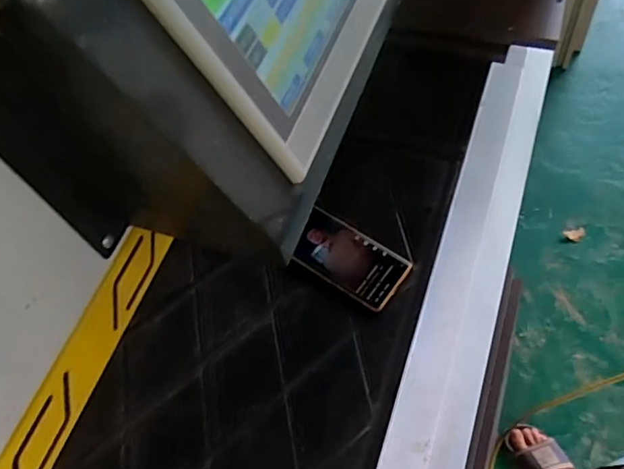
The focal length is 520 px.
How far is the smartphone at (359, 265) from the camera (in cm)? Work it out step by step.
Edges: (302, 232), (397, 289)
Physical size across the line of sight ≈ 13.7 cm
Apparent size = √((397 − 302)² + (289 − 232)²) = 111 px
Distance = focal length × physical size ÷ apparent size = 520 × 13.7 ÷ 111 = 64.2 cm
